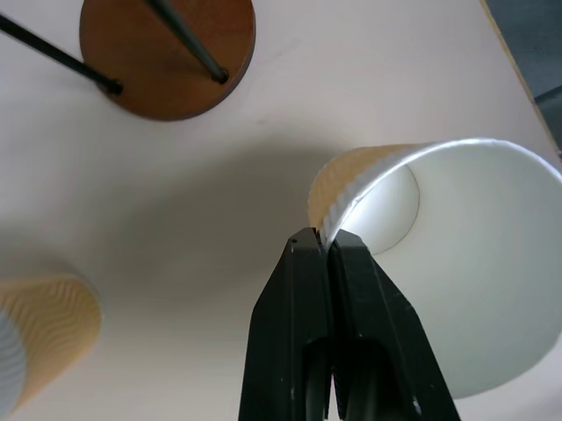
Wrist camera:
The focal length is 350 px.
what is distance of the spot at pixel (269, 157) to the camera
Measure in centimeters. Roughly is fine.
21 centimeters
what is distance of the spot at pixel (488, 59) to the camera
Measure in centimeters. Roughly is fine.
20 centimeters
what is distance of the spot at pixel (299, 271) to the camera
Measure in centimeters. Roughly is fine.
7 centimeters
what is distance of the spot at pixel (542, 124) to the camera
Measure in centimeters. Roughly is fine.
20 centimeters
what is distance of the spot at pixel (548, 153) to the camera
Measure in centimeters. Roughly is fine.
20 centimeters
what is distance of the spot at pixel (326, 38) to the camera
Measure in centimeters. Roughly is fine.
21 centimeters
